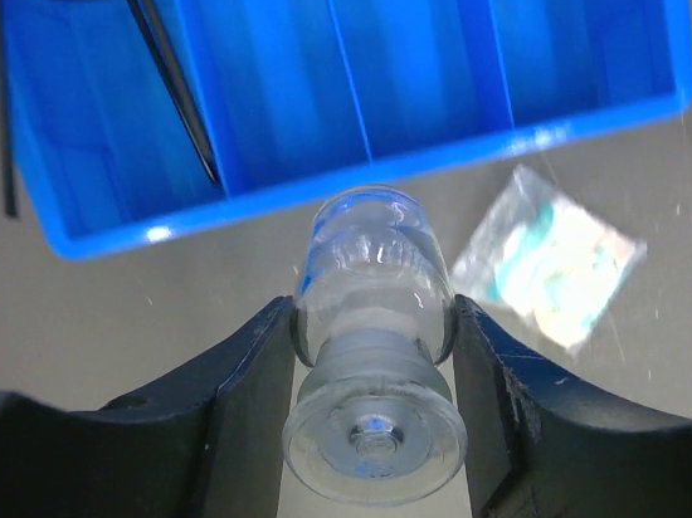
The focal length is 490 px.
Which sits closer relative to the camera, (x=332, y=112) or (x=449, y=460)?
(x=449, y=460)

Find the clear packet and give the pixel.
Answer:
[550, 260]

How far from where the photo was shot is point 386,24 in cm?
31.1

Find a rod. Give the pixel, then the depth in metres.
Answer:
(170, 84), 0.310 metres

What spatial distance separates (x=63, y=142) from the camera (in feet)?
0.91

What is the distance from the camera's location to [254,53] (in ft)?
1.03

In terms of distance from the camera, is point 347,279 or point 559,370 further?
point 347,279

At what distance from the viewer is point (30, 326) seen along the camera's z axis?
35.7cm

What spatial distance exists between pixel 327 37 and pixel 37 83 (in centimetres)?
16.7

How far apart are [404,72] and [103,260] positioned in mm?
242

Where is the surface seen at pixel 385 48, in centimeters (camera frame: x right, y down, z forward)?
(2.6, -13.7, 31.3)

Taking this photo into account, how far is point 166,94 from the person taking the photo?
321mm

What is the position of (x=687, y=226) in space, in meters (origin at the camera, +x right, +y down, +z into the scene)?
(0.247, -0.023, 0.340)

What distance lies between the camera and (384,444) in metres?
0.10

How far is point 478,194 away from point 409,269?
225mm

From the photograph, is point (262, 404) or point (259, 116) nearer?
point (262, 404)

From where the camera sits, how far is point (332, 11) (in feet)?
0.99

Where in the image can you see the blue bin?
(341,84)

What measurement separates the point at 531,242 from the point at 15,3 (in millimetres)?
330

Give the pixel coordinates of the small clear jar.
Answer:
[371,277]

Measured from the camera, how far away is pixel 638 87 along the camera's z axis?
0.887 feet
